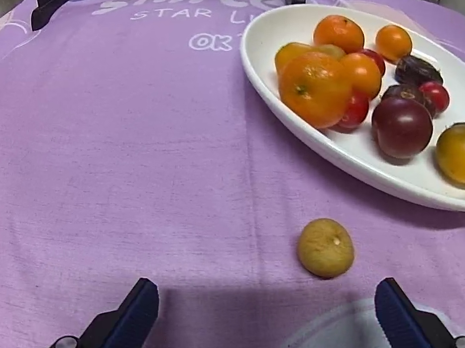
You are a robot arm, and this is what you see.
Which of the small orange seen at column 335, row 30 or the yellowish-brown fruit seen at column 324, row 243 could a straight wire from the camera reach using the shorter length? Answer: The yellowish-brown fruit
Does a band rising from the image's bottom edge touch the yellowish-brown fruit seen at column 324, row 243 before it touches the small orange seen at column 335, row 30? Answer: Yes
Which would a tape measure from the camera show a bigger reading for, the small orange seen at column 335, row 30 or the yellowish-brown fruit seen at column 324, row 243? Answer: The small orange
